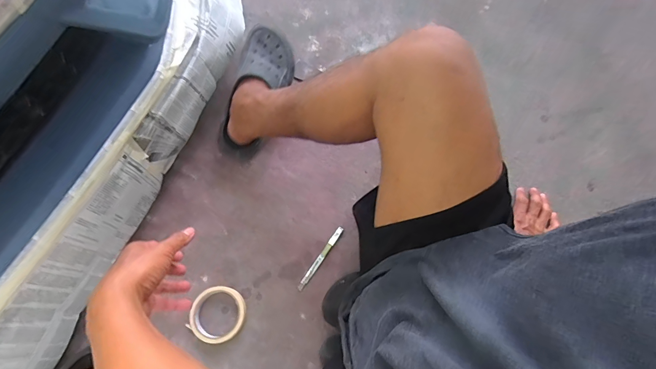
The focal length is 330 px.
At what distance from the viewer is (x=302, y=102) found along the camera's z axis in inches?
19.77

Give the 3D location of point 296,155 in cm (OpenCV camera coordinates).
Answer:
(-6.9, -6.3, 72.2)

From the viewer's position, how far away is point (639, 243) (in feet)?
0.643

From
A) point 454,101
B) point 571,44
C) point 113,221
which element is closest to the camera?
point 454,101

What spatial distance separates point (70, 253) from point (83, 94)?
0.244 m

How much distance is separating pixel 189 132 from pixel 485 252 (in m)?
0.566

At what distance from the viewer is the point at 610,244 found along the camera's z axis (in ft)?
0.699

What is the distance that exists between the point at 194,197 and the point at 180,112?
17.5 cm

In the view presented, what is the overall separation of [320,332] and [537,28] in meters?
0.940

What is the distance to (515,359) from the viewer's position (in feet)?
0.710

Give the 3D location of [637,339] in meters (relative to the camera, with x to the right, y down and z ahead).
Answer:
(0.152, 0.076, 0.162)

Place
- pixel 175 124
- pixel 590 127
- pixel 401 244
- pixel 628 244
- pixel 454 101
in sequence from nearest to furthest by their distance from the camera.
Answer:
pixel 628 244, pixel 454 101, pixel 401 244, pixel 175 124, pixel 590 127

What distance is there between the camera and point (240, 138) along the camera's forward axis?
25.71 inches

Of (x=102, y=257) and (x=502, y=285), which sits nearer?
(x=502, y=285)

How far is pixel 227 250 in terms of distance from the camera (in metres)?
0.644

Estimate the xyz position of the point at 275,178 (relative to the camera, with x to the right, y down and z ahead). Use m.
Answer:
(-0.109, -0.013, 0.690)

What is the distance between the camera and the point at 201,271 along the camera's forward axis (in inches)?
24.78

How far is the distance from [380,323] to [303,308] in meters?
0.237

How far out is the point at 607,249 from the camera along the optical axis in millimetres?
213

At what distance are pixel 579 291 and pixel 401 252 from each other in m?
0.246

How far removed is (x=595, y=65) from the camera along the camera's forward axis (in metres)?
0.831

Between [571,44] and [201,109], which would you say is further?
[571,44]

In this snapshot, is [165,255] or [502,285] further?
[165,255]
